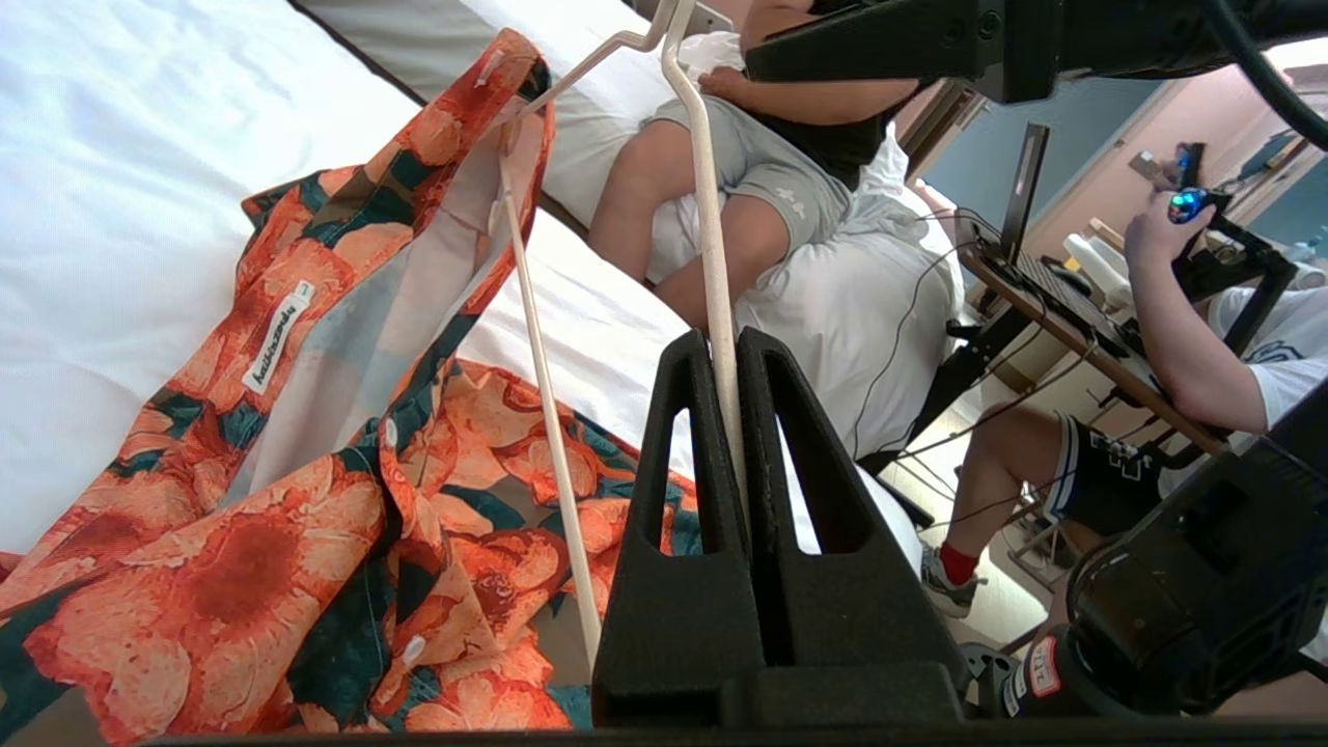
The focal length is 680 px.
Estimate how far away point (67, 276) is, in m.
0.372
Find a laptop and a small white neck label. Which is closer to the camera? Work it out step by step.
Laptop: at (1081, 314), depth ~ 110.0 cm
Small white neck label: at (293, 307), depth ~ 31.6 cm
Depths: 31.6 < 110.0
Answer: small white neck label
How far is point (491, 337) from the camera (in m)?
0.518
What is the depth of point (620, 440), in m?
0.480
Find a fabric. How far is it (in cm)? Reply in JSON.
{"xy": [768, 172], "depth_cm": 129.0}
